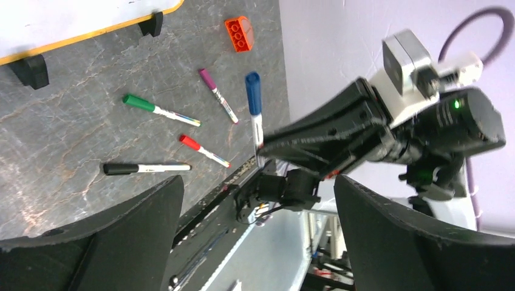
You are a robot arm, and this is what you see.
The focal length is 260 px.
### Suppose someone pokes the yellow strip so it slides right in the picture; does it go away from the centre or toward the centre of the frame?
Toward the centre.

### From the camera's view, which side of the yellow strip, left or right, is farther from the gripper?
Left.

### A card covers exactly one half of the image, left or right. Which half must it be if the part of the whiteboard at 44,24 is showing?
Right.

